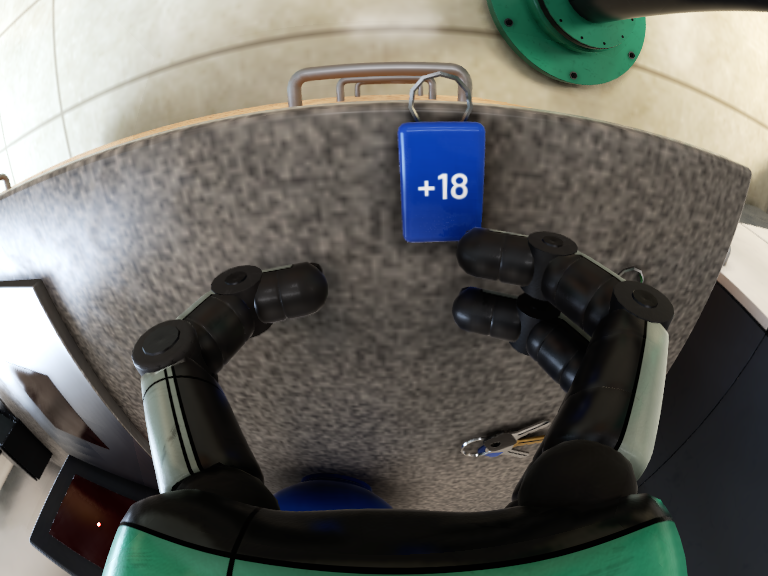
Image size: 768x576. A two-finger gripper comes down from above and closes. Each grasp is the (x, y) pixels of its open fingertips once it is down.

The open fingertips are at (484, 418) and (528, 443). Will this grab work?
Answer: Yes

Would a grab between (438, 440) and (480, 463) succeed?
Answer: No

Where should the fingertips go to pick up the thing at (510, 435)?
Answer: [[492, 422], [519, 442]]

